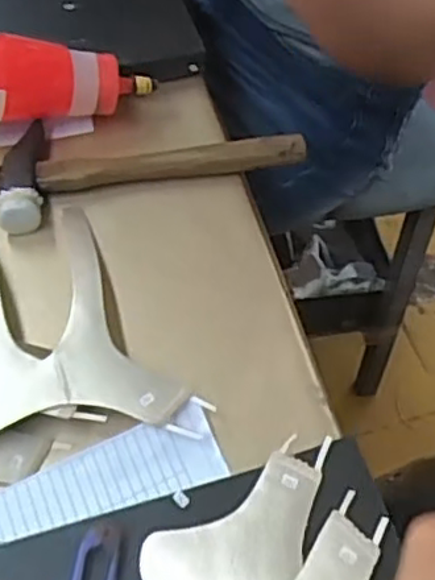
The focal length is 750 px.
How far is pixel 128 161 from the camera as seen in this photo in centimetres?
52.4

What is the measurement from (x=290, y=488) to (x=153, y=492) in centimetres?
7.5

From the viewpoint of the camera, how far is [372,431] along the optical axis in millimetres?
1179

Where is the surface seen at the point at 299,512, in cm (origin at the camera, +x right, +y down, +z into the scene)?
(4.0, 10.6, 38.0)

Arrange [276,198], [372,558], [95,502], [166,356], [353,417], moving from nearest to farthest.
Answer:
[372,558] < [95,502] < [166,356] < [276,198] < [353,417]

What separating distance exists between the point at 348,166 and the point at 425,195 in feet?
0.404

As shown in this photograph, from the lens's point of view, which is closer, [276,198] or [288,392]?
[288,392]

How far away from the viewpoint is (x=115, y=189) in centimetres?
52.4

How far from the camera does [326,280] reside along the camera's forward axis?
111.2 centimetres

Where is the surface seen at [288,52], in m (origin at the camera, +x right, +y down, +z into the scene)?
(0.066, -0.221, 0.679)

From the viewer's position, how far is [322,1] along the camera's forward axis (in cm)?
44.2

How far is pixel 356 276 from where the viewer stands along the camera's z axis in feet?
3.668

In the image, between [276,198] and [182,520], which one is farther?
[276,198]

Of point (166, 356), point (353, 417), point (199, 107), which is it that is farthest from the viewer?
point (353, 417)

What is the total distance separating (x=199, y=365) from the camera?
17.69 inches

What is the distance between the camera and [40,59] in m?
0.512

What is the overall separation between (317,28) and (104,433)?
27.8cm

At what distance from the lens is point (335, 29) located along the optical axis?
0.471 m

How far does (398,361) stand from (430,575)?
3.428ft

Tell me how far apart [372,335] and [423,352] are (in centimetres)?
22.6

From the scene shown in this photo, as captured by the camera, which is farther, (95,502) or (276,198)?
(276,198)

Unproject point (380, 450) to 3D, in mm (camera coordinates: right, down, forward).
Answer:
(244, 236, 1163)

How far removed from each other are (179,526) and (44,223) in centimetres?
22.8
